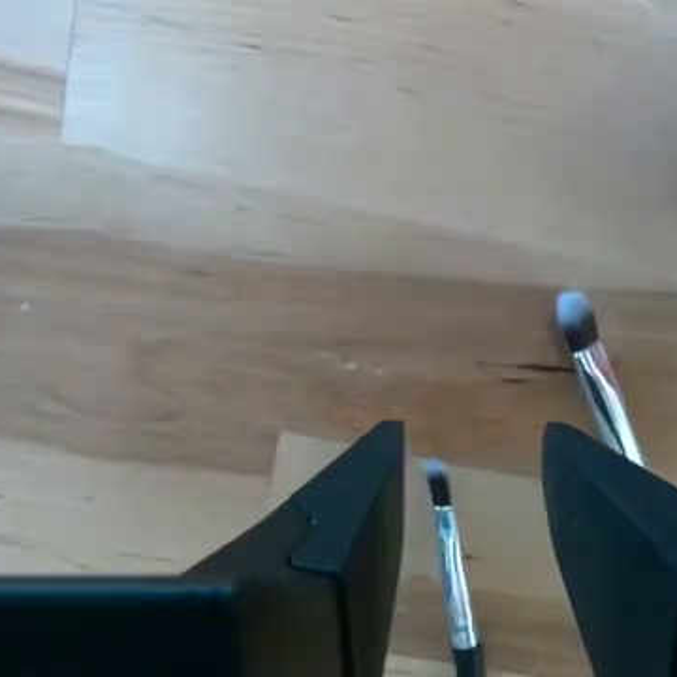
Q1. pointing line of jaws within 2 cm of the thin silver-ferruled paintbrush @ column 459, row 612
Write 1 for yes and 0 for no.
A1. 0

